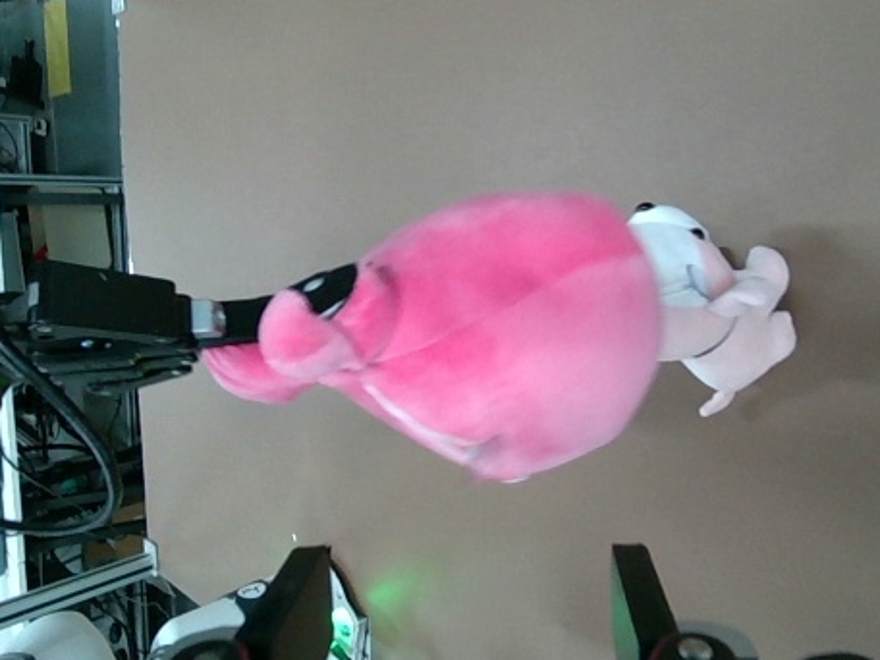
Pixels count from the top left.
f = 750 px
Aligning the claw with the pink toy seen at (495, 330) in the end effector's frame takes 0.4 cm to the right and 4.4 cm up.
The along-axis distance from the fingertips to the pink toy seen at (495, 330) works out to 7.2 cm.
